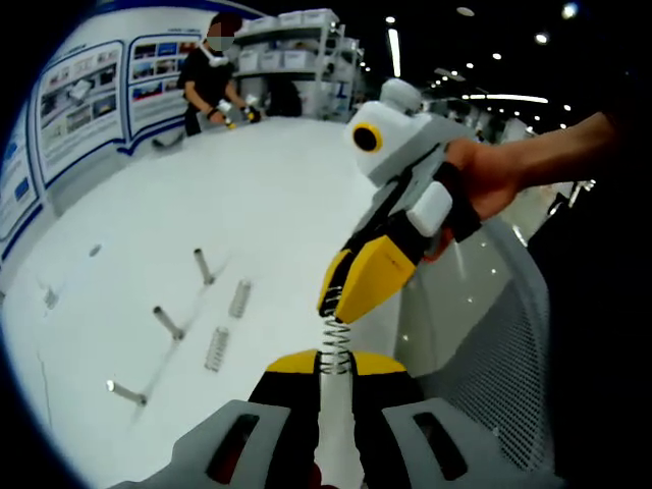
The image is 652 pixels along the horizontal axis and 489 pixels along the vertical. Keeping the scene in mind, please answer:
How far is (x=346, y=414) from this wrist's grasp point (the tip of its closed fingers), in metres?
0.119

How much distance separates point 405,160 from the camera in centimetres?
15.3

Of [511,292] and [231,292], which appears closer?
[511,292]

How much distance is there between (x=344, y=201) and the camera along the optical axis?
47.9 cm

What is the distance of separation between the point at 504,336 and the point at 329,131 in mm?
1237

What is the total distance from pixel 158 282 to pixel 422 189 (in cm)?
35.1

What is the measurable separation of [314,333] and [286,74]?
8.382ft

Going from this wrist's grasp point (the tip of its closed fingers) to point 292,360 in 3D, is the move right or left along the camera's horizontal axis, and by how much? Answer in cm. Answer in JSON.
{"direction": "left", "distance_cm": 2.0}

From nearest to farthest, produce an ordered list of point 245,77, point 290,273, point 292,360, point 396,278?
1. point 292,360
2. point 396,278
3. point 290,273
4. point 245,77

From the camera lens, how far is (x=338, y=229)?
1.290 feet

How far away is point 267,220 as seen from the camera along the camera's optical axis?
391 mm

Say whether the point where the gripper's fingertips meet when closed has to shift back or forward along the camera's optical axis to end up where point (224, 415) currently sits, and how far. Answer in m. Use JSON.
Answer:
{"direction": "back", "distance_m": 0.070}

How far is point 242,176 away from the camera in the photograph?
0.533m

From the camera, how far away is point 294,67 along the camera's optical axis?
173.6cm

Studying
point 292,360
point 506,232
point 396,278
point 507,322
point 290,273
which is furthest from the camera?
point 290,273

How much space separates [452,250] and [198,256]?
13.77 inches

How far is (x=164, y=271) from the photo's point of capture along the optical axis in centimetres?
26.7

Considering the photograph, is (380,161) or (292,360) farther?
(380,161)

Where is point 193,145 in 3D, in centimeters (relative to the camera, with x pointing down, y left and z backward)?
(-50.8, 66.3, -80.8)

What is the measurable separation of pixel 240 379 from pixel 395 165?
0.828ft

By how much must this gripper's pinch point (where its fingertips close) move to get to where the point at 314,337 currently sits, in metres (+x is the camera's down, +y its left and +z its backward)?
(0.042, 0.021, -0.118)

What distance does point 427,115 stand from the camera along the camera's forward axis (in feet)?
0.470

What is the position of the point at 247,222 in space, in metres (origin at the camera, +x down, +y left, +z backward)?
(-0.051, 0.154, -0.381)

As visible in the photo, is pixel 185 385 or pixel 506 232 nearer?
pixel 185 385

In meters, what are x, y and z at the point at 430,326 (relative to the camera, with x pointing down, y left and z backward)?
(0.100, -0.132, -0.249)

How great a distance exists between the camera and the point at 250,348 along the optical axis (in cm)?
21.1

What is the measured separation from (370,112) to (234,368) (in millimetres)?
273
